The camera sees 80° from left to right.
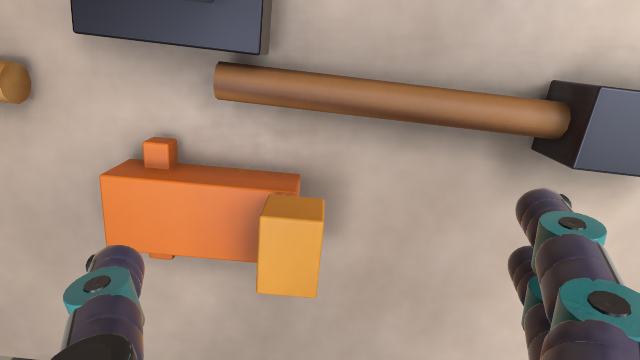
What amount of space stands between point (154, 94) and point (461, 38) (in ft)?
0.765

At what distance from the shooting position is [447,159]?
0.304 meters

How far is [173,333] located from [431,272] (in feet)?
0.820

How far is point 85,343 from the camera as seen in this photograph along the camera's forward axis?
3.04 inches

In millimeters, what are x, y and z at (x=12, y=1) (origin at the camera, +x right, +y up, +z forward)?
(-221, 128, 273)

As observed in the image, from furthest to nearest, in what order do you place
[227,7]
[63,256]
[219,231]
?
[63,256], [219,231], [227,7]

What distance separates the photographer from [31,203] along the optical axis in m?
0.323

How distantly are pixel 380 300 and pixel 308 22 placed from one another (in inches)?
9.61

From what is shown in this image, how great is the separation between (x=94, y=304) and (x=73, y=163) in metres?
0.271

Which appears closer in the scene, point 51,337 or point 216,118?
point 216,118

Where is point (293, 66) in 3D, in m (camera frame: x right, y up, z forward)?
(-0.020, 0.085, 0.283)

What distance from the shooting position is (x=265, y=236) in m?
0.234

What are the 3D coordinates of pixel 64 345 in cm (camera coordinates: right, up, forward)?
(-5.4, -3.5, 8.0)

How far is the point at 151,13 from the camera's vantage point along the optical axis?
236 mm

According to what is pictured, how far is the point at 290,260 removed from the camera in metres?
0.239

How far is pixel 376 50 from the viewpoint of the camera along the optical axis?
279 mm

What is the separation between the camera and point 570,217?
0.299 feet

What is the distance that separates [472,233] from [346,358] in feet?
0.562

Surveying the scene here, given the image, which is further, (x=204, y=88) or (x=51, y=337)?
(x=51, y=337)

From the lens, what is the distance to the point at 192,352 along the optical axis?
371 mm

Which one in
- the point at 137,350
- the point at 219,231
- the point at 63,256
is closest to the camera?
the point at 137,350

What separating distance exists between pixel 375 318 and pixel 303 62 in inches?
9.33

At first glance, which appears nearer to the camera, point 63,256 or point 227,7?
point 227,7
